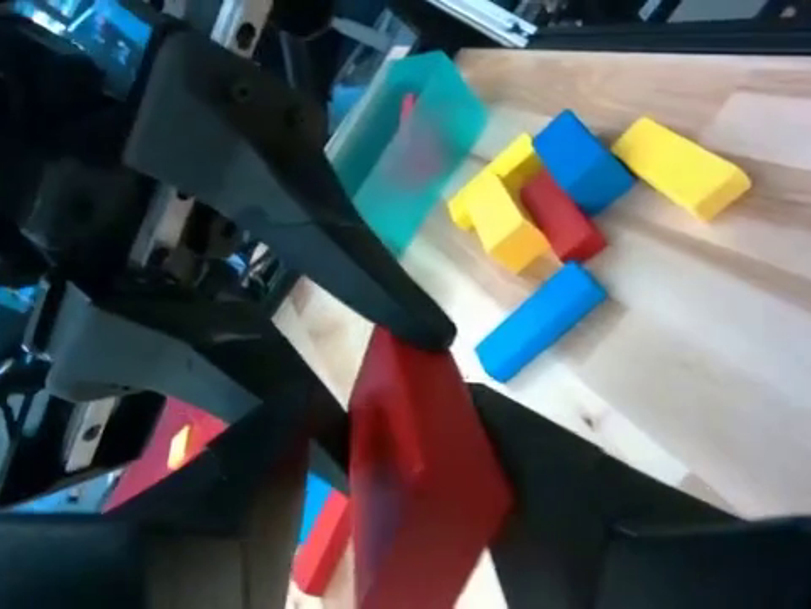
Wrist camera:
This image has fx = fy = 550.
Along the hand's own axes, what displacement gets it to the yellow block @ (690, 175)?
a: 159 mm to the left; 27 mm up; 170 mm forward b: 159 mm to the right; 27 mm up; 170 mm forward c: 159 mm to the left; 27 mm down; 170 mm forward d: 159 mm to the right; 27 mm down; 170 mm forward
b: 159 mm to the right; 27 mm up; 170 mm forward
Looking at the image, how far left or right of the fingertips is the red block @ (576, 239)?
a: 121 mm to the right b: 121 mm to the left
a: 121 mm to the right
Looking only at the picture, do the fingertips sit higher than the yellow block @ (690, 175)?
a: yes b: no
b: no
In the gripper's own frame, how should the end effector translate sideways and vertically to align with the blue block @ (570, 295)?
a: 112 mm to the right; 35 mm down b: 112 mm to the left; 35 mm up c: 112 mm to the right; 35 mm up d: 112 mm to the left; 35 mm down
a: 112 mm to the right; 35 mm down
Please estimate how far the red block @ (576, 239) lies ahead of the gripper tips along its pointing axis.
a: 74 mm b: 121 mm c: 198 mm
c: 198 mm
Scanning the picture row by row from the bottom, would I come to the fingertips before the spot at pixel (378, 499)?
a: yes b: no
b: no
